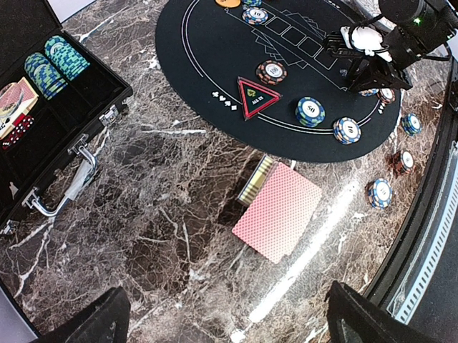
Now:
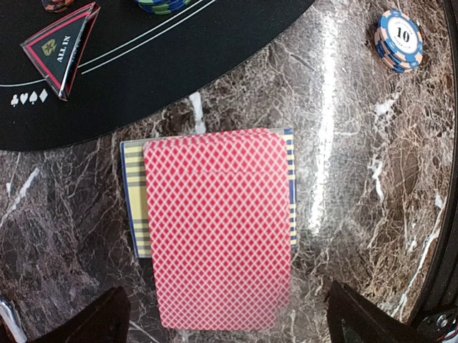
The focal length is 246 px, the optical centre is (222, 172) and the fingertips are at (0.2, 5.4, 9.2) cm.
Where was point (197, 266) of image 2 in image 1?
[263, 218]
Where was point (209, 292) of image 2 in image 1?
[260, 231]
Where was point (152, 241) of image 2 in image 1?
[254, 196]
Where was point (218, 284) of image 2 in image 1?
[265, 230]
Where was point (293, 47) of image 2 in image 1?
[336, 170]
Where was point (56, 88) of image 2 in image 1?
[245, 113]
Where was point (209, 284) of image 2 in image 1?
[262, 227]
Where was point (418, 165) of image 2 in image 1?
[362, 250]
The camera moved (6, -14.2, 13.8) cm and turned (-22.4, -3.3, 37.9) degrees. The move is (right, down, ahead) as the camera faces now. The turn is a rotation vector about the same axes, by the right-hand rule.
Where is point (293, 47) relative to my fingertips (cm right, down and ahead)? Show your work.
In image 1: (336, 170)
Lens distortion: noticeable, but triangulation still works here
With the camera's turn undone = (336, 170) rotated by (22.4, 3.3, -37.9) degrees = (307, -18)
Shift in y = -18 - 47 = -65 px
Pixels from centre = -18 - 172 = -190 px
Depth = (focal length · move down - pixels from centre · move ahead) / shift = (246 · (-14.2) - (-190) · 13.8) / (-65) = (-3493.2 - (-2622)) / (-65) = -871.2 / (-65) = 13.4 cm
Right of the camera ≈ 4.3 cm
Down from the camera ≈ -7.7 cm
Offset = (right, down, depth) - fingertips = (4.3, -7.7, 13.4) - (0.2, 5.4, 9.2) = (4.1, -13.1, 4.2) cm
Would the fingertips close on that exact spot? no
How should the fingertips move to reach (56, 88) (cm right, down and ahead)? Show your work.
In image 1: (245, 113)
Lens distortion: too large to triangulate
Estimated depth ≈ 12.8 cm
Right of the camera ≈ -10.8 cm
Down from the camera ≈ -5.5 cm
Offset = (right, down, depth) - fingertips = (-10.8, -5.5, 12.8) - (0.2, 5.4, 9.2) = (-11.0, -10.9, 3.6) cm
Would the fingertips close on that exact spot? no
